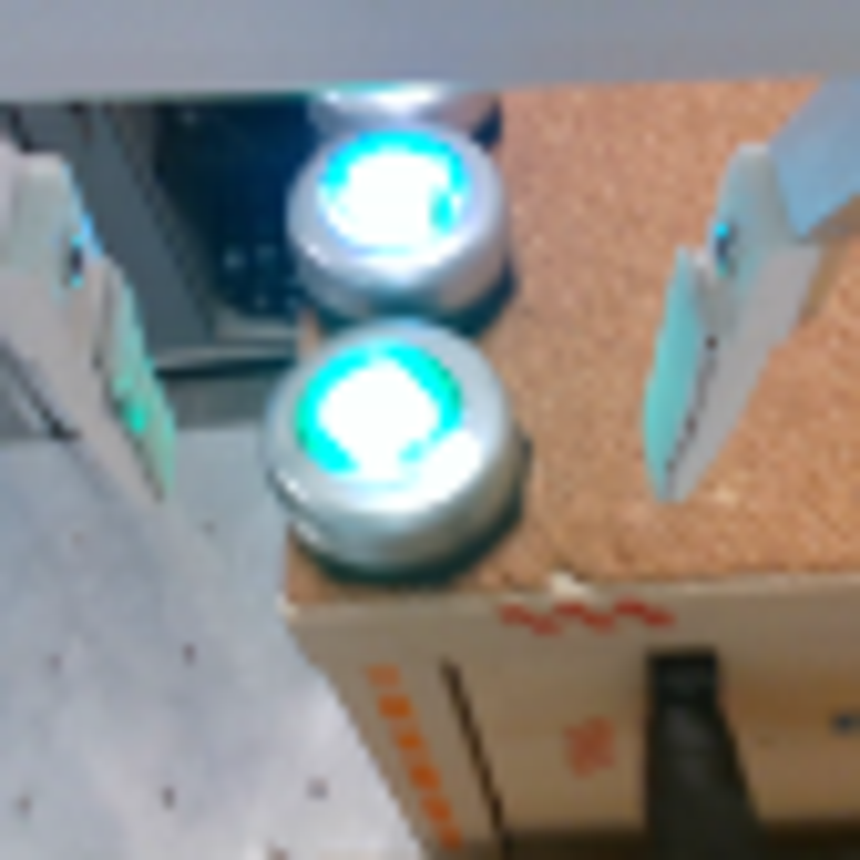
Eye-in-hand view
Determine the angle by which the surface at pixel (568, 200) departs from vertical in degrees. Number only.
89
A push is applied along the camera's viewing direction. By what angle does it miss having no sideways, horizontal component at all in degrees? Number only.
37
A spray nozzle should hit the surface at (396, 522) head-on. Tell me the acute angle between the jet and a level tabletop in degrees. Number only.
32
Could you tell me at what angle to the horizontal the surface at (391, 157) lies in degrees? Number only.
7
